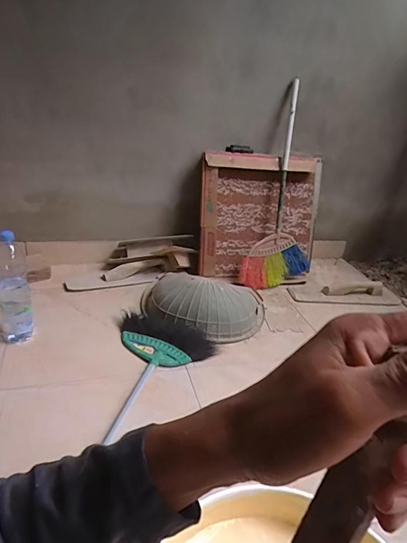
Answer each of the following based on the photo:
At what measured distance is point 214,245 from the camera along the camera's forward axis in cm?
155.4

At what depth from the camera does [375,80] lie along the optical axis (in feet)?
6.073

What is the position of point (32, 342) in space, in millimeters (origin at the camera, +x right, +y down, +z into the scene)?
(-502, 209, 1131)

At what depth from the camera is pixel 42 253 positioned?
1.546m

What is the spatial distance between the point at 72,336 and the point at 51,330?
0.225 ft

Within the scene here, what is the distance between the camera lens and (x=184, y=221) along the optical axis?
1.703m

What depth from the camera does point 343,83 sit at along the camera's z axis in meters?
1.827

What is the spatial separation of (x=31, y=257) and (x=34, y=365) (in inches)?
22.28

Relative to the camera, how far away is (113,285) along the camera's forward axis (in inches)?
57.20

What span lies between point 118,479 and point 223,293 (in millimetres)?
1025

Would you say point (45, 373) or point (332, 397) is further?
point (45, 373)

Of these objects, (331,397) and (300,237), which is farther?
(300,237)

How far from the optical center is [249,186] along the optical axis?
1.605m

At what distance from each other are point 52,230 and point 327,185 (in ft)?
4.736

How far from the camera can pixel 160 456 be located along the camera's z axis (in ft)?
0.666

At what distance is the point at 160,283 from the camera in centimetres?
138.2

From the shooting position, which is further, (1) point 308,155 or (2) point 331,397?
(1) point 308,155

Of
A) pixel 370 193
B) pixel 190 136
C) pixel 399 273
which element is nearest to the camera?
pixel 190 136

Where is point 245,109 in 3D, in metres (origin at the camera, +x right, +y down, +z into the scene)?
(0.174, -0.662, 1.580)

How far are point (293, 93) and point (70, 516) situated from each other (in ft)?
5.741

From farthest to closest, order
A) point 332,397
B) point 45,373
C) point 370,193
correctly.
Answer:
point 370,193 → point 45,373 → point 332,397

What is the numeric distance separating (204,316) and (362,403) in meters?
1.059

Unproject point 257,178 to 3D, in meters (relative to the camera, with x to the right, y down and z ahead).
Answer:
(0.227, -0.388, 1.609)
